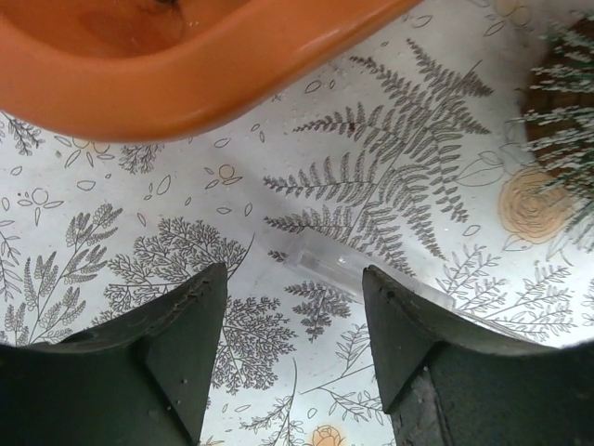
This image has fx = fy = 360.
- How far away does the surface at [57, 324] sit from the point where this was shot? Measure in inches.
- 7.5in.
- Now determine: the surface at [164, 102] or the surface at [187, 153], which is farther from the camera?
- The surface at [187, 153].
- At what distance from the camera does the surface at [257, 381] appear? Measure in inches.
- 7.8in.
